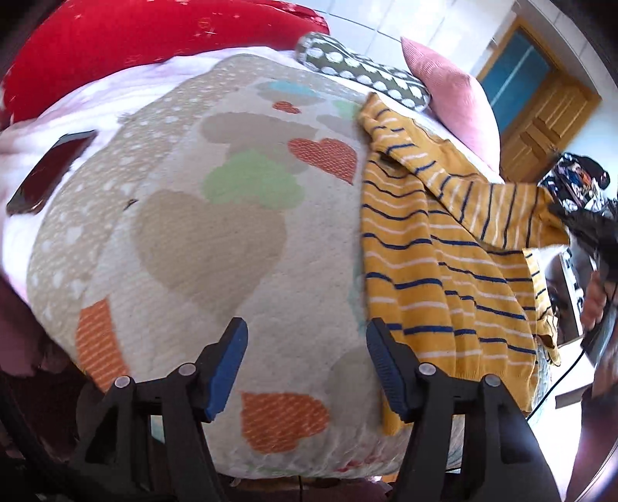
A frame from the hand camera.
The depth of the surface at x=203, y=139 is 8.9 inches.
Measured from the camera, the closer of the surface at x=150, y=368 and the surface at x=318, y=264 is the surface at x=150, y=368.
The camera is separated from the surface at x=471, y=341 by 6.4 inches.
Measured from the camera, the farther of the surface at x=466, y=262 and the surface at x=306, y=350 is the surface at x=466, y=262.
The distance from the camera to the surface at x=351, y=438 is 5.2 inches.
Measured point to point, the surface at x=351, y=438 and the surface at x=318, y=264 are 5.4 inches apart.
